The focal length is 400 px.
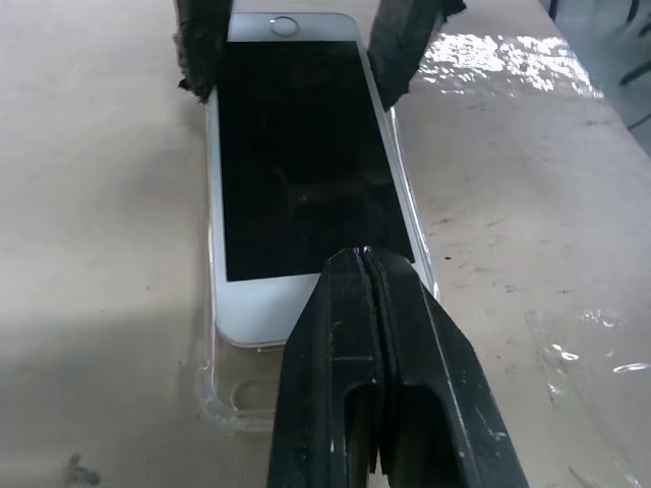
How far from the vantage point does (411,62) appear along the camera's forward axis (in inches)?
4.95

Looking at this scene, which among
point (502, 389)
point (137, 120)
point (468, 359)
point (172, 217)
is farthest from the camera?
point (137, 120)

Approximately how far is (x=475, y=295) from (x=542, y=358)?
0.023m

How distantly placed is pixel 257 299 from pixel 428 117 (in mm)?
100

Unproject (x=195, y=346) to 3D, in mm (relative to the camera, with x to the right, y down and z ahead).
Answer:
(-32, 25, 100)

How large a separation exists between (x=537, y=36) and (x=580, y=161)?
0.280ft

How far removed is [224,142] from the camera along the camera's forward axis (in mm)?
119

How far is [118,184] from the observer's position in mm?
127

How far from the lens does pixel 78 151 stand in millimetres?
133

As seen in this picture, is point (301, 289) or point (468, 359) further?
point (301, 289)

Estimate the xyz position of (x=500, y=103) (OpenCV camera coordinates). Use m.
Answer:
(0.071, -0.057, 0.162)

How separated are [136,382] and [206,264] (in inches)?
1.36

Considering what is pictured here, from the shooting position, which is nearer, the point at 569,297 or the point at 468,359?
the point at 468,359

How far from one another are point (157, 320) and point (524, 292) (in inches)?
3.98

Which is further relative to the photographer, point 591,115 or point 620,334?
point 591,115

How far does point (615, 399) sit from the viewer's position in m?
0.100

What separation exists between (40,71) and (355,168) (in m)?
0.132

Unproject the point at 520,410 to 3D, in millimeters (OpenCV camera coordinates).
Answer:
(47, 41, 97)

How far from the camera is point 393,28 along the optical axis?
4.85 inches

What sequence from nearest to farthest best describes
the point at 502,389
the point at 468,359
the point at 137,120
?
the point at 468,359, the point at 502,389, the point at 137,120

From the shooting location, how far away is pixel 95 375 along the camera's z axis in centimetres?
9.5

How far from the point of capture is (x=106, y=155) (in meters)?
0.133

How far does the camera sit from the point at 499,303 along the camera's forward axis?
0.369 feet
